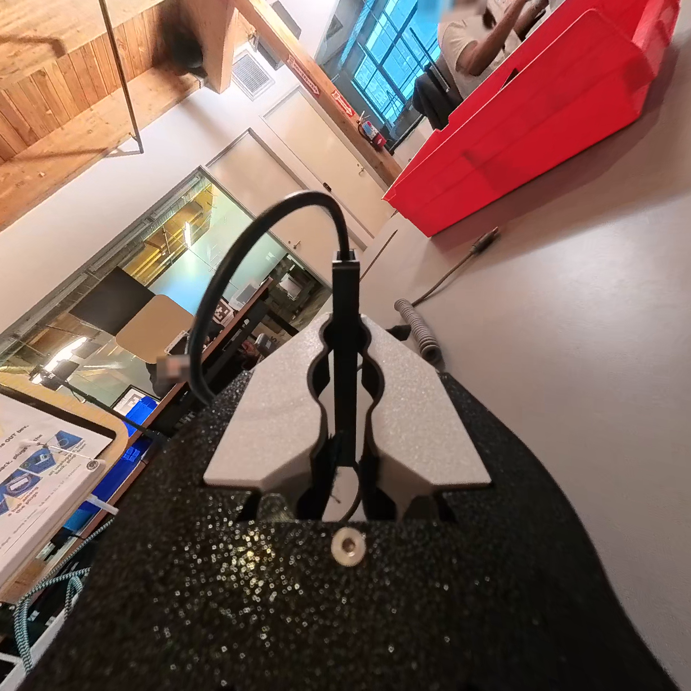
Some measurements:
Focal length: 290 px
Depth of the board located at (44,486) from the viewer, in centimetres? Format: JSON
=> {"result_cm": 36.1}
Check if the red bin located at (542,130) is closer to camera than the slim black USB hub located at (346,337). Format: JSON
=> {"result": false}
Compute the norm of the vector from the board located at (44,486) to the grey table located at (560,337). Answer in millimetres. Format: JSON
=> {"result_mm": 568}
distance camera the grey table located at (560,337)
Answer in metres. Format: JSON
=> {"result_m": 0.179}
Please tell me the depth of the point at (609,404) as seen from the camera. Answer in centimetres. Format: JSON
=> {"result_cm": 13.6}
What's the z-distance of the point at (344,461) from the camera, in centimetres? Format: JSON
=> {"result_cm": 14.2}
